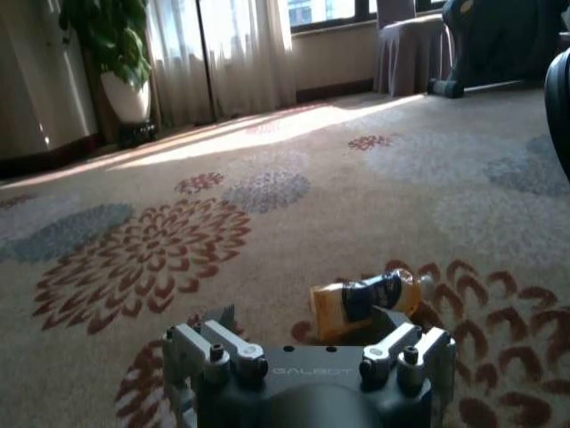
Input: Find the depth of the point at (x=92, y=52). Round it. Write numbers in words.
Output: seven feet
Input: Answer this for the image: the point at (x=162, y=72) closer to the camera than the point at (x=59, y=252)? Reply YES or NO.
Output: NO
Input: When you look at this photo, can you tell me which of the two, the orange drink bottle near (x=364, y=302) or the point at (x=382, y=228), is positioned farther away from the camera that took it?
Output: the point at (x=382, y=228)
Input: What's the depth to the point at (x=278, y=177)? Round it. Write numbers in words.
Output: four feet
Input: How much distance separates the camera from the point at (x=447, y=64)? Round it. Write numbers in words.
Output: eight feet
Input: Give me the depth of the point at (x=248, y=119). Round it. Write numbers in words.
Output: eight feet
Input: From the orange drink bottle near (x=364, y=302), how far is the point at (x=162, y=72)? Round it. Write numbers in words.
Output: nine feet
